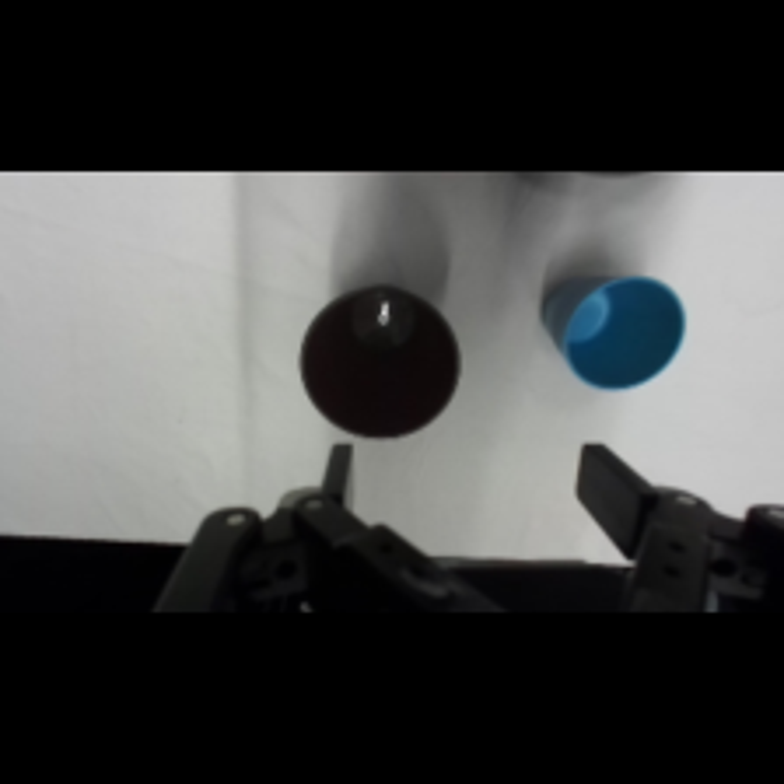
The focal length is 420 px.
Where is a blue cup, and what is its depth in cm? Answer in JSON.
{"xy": [614, 334], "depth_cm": 34.8}
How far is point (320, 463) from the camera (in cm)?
42.1
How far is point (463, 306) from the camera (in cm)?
36.0
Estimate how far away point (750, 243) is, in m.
0.337
